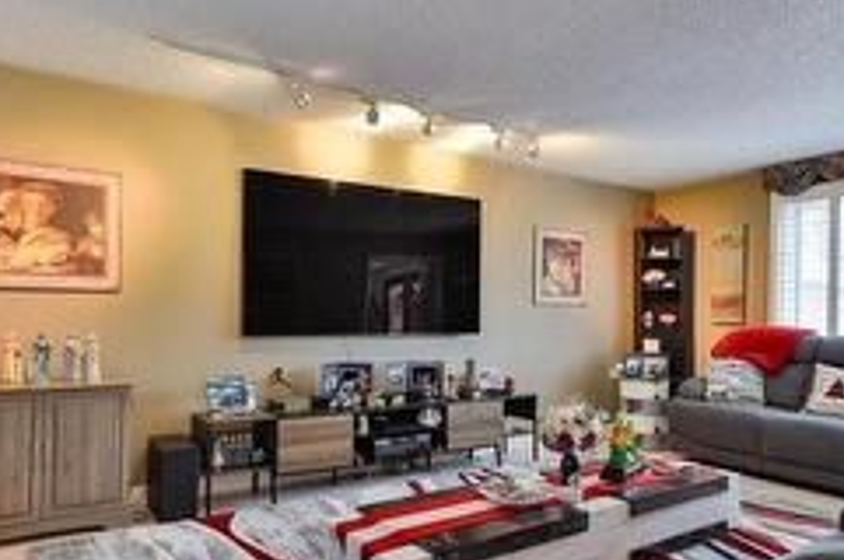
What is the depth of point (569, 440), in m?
2.939
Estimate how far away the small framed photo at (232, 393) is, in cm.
392.8
